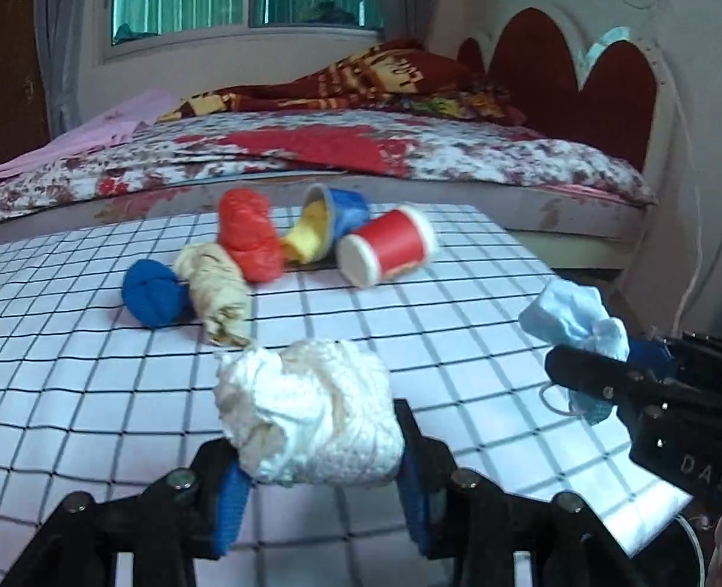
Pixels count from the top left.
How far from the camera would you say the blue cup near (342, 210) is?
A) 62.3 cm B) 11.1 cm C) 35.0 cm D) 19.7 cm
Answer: C
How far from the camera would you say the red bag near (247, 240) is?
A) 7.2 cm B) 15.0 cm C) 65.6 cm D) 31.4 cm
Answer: D
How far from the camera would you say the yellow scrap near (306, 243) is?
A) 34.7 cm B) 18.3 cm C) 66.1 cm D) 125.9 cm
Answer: A
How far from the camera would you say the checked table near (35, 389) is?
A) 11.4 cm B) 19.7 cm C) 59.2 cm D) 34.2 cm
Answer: B
